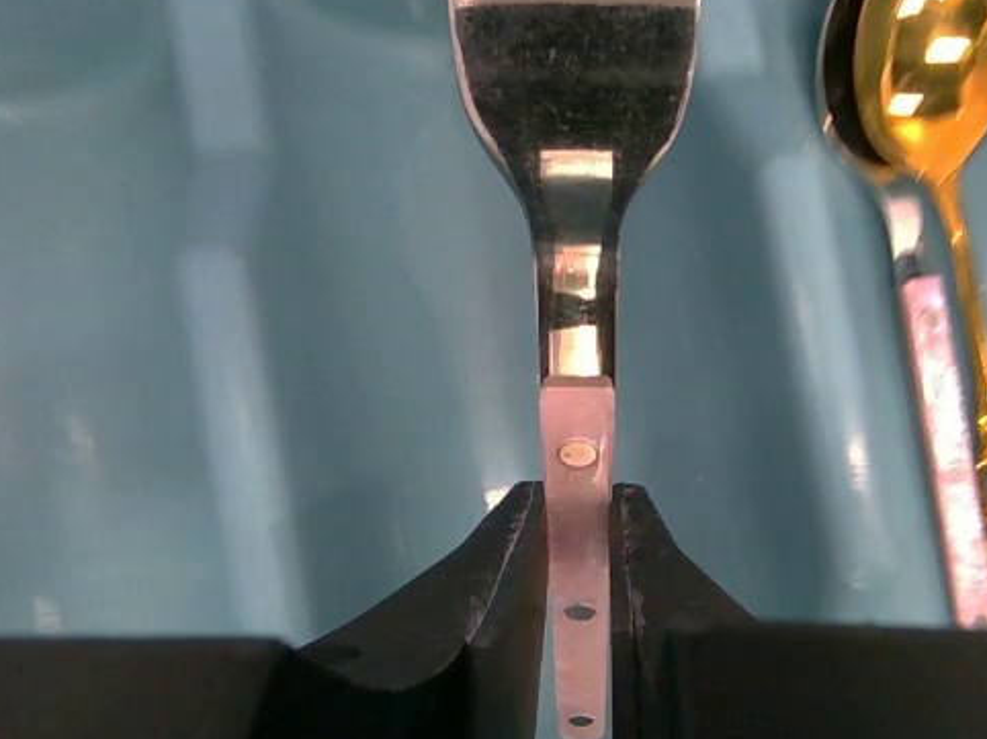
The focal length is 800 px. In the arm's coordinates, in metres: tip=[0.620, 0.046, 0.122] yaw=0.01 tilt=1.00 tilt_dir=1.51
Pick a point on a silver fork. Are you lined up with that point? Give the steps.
Silver fork: pixel (574, 21)
Where the gripper would land if lowered vertically: (575, 503)
Error right in the picture ≈ -0.005 m
Error up in the picture ≈ 0.057 m
Picture right, in the arm's axes = (cos(yaw), sin(yaw)) = (cos(0.01), sin(0.01)) = (1.000, 0.010)
Picture up, in the arm's axes = (-sin(yaw), cos(yaw)) = (-0.010, 1.000)
Move = error right · picture right + error up · picture up = -0.005 · (1.000, 0.010) + 0.057 · (-0.010, 1.000) = (-0.006, 0.057) m
Target = tip + move = (0.620, 0.046) + (-0.006, 0.057) = (0.614, 0.103) m
Length of the move = √((-0.006)² + 0.057²) = 0.057 m
Lined up (within 0.02 m)? 0.057 ≥ 0.02, so no
